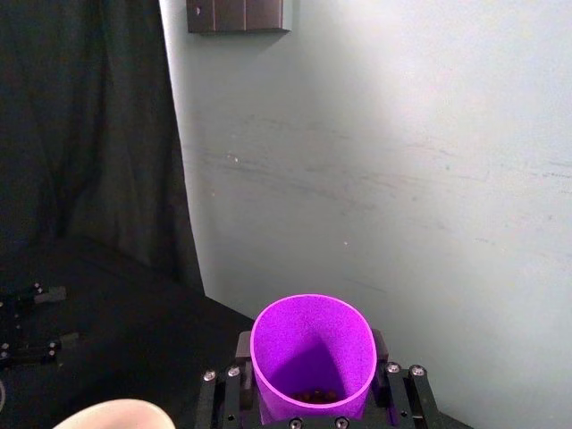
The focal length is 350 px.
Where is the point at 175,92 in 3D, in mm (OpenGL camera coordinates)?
(-298, 333, -950)

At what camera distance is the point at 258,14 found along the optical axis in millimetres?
715

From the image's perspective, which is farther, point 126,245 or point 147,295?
point 126,245

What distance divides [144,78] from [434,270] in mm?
796

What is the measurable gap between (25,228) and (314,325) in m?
0.88

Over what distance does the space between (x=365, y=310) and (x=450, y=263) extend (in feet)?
0.78

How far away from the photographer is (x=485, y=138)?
1.931 ft

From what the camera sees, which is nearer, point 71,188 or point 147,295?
point 147,295

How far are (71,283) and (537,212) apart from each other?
85.5 cm

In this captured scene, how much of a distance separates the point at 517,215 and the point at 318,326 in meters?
0.58

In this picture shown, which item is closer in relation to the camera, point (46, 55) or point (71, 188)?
point (46, 55)

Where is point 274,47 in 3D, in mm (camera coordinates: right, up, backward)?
(-23, 360, -754)

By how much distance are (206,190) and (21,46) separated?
1.664ft

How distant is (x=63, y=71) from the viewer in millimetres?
751

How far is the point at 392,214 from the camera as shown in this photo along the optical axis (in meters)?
0.72

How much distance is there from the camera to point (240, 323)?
1.921 ft

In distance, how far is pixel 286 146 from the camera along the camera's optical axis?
0.81 m

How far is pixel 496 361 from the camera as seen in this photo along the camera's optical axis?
2.280 ft

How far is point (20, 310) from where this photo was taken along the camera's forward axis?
0.42 meters

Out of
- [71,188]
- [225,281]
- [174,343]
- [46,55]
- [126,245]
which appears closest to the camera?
[174,343]

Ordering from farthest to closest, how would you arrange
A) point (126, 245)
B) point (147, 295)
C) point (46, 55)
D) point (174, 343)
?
point (126, 245)
point (46, 55)
point (147, 295)
point (174, 343)

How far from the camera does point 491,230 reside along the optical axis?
0.63m

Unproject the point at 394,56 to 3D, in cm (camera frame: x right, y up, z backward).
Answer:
(19.6, 28.5, -62.9)
